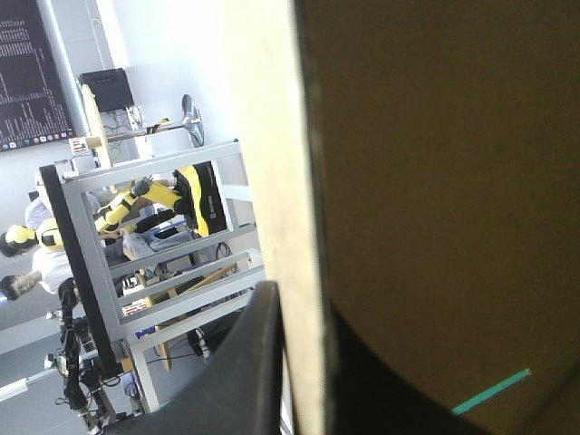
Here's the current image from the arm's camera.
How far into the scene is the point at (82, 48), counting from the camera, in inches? Looks like 171.9 in.
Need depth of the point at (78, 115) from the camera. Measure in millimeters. About 4455 mm from the camera.
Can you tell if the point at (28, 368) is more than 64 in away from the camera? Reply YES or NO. YES.
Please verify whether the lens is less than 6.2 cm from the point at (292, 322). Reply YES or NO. NO.
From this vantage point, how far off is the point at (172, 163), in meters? 1.678 m.
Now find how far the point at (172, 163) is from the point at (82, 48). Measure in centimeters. They're about 335.7 cm apart.
